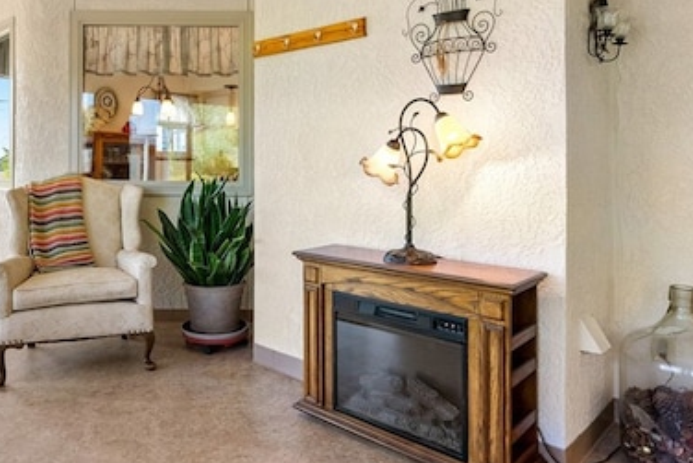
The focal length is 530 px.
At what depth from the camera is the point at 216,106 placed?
3846 millimetres

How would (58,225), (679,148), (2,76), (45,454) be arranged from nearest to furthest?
(45,454) < (679,148) < (58,225) < (2,76)

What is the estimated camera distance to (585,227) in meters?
2.29

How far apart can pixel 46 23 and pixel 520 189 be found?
3452 millimetres

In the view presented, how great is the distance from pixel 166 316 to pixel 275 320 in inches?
49.1

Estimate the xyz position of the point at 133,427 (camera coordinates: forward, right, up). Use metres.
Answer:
(2.30, -0.95, -0.86)

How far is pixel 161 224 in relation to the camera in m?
3.71

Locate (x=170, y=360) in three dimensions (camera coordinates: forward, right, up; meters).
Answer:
(3.10, -1.06, -0.77)

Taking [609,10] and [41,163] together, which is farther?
[41,163]

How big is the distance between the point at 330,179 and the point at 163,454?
1.48 metres

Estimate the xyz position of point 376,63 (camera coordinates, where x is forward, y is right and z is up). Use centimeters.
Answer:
(256, 13, 81)

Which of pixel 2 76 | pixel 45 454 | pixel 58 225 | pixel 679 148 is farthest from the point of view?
pixel 2 76

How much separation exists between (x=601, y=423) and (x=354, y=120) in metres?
1.69

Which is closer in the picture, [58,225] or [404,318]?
[404,318]

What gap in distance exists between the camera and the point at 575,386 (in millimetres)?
2315

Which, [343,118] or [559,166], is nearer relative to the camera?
[559,166]

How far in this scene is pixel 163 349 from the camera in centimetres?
328

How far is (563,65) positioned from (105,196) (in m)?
2.69

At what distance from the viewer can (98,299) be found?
277 cm

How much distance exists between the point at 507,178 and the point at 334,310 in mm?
909

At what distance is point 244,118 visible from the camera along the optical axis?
3.81 meters

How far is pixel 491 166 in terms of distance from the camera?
2.29 m

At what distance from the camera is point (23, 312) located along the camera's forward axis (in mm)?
2612
